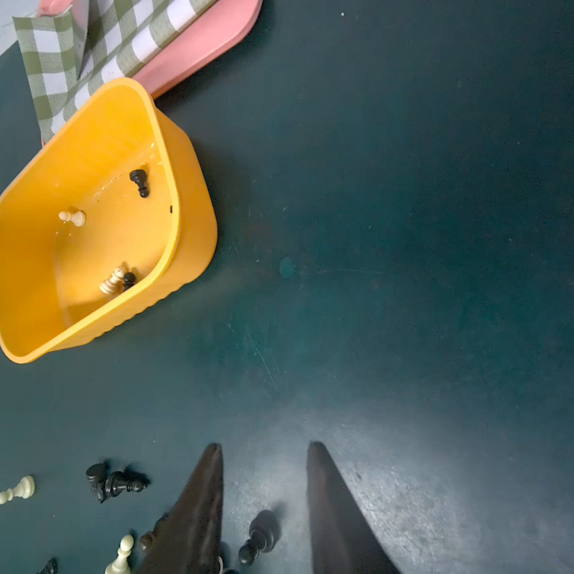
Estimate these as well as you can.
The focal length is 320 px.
Robot, how far forward along the tool axis is the black pawn seen at [263, 529] from your fingertips? Answer in m. No need to be exact. Use a full sentence.
Looking down the gripper's axis, the fingertips are behind the black pawn seen at [263, 529] by 0.07 m.
How should the TCP move vertically in its camera image, up or down, to point straight at the black pawn seen at [263, 529]? Use a full sentence.
Going by the hand-eye camera, the hand must shift toward the black pawn seen at [263, 529] down.
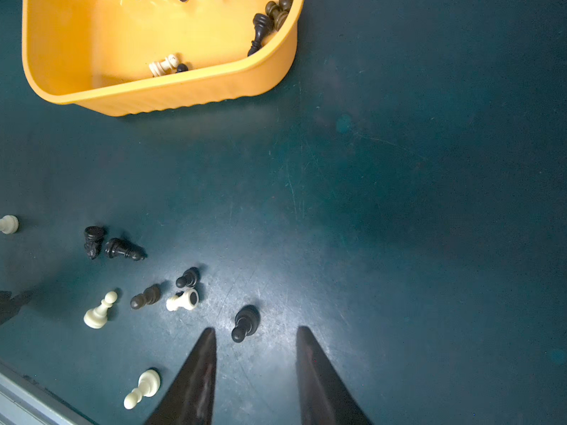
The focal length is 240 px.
Robot, how far forward along the tool axis is the toppled white pawn seen at [150, 381] from your fingertips? Answer in m. No need to be exact. Use a full sentence.
Looking down the gripper's axis, the fingertips are behind the toppled white pawn seen at [150, 381] by 0.08 m.
How should the TCP move vertically in its camera image, up or down, to point straight at the toppled white pawn seen at [150, 381]? Use a full sentence.
Going by the hand-eye camera, the hand must shift toward the toppled white pawn seen at [150, 381] down.
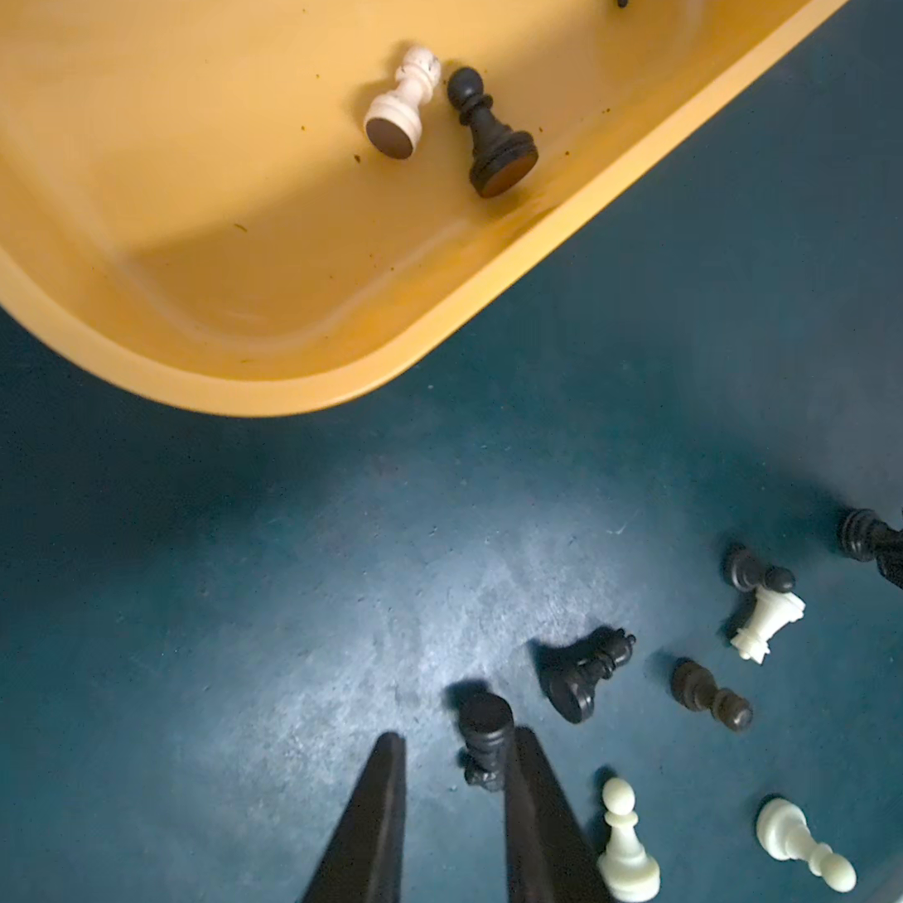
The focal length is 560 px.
Robot, how far forward along the tool axis is the shallow yellow-orange plastic storage box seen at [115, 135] from your fingertips? Answer in m. No need to be exact. Use a full sentence.
Looking down the gripper's axis, the fingertips are behind the shallow yellow-orange plastic storage box by 0.10 m.
How should the TCP move vertically in its camera image, up or down, to point straight at the toppled white pawn seen at [784, 826]? Use a full sentence.
Going by the hand-eye camera, the hand must shift toward the toppled white pawn seen at [784, 826] down.
